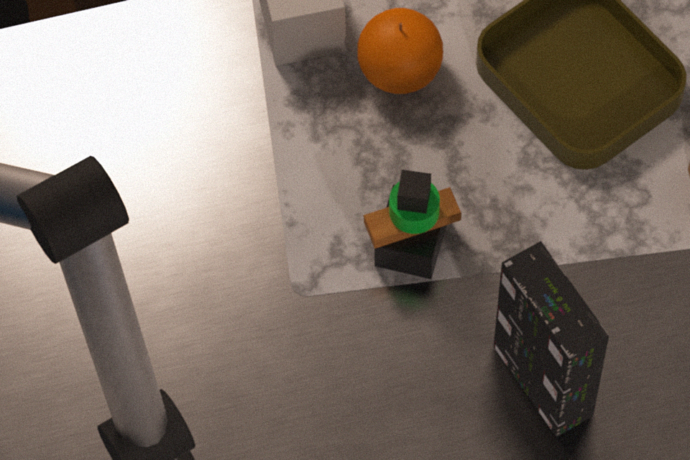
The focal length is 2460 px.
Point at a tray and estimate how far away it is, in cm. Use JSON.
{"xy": [581, 75], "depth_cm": 229.8}
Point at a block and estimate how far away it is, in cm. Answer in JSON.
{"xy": [414, 191], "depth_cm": 212.7}
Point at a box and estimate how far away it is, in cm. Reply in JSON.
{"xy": [549, 338], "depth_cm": 201.1}
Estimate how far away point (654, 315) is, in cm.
218.7
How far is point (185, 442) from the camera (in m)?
2.002
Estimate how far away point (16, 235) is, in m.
2.232
